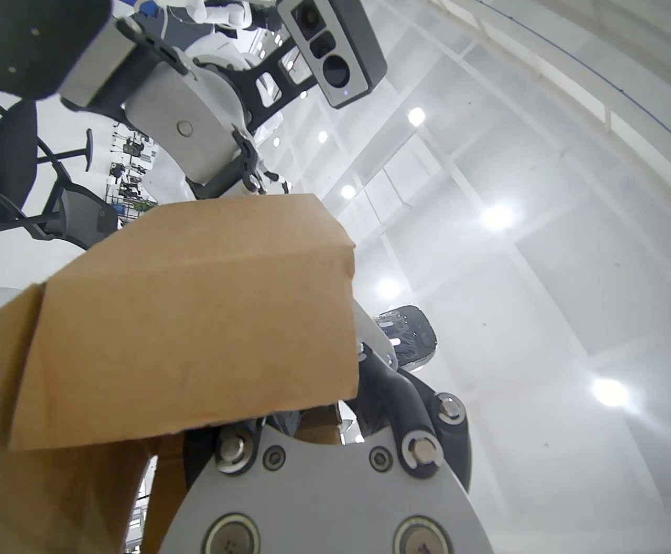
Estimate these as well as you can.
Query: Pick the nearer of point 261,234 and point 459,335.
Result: point 261,234
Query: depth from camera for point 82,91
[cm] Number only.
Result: 10.2
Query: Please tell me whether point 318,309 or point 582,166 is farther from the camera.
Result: point 582,166
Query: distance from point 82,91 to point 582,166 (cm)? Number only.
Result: 569.3
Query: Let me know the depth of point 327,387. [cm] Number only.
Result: 6.1
